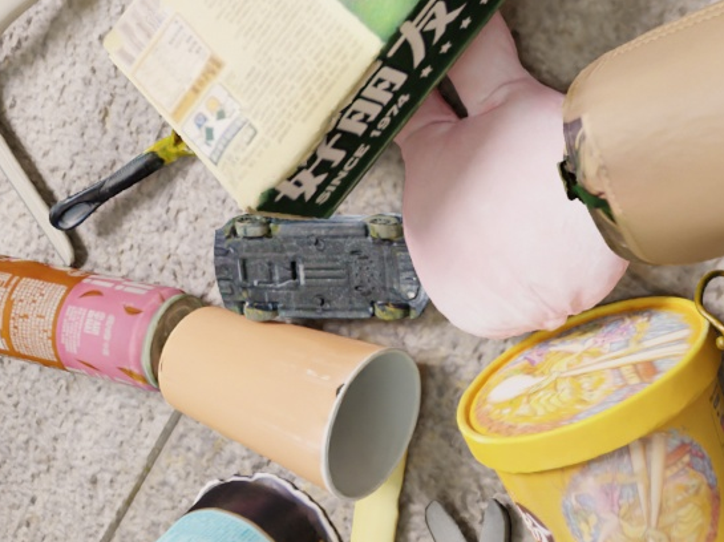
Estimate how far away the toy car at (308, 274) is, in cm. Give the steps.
Edge pixels: (214, 270), (415, 270)
Physical span: about 10.3 cm
Span in the image = 415 - 214 = 201 px
Focal length: about 1220 px
Depth = focal length * physical span / span in the image = 1220 * 10.3 / 201 = 62.5 cm
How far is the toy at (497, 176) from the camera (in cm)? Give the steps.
Edge pixels: (492, 15), (598, 303)
Physical span: about 14.2 cm
Span in the image = sqrt((598 - 492)^2 + (303 - 15)^2) = 307 px
Depth = focal length * physical span / span in the image = 1220 * 14.2 / 307 = 56.4 cm
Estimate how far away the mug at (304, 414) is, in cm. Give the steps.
Edge pixels: (157, 371), (412, 434)
Physical span: about 13.6 cm
Span in the image = sqrt((412 - 157)^2 + (434 - 371)^2) = 263 px
Depth = focal length * physical span / span in the image = 1220 * 13.6 / 263 = 63.1 cm
